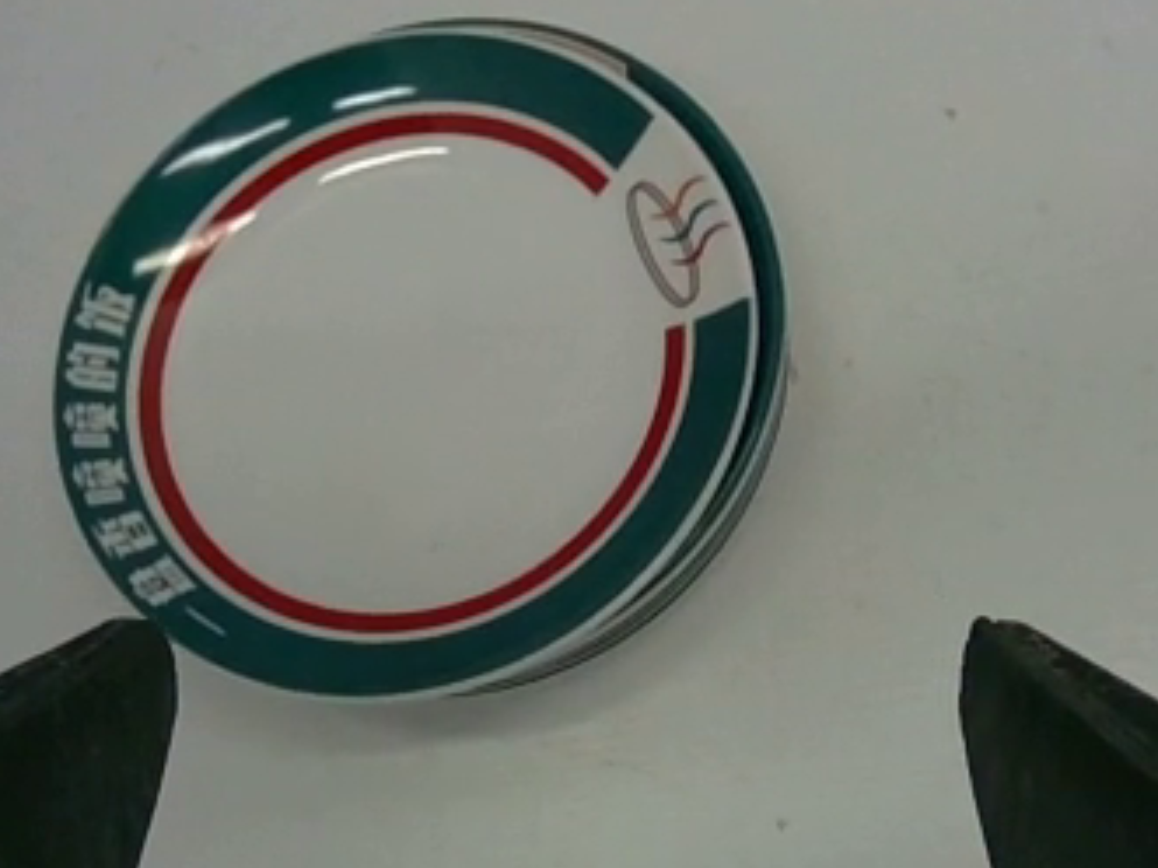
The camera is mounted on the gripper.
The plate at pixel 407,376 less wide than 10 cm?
No.
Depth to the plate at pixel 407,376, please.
41.7 cm.
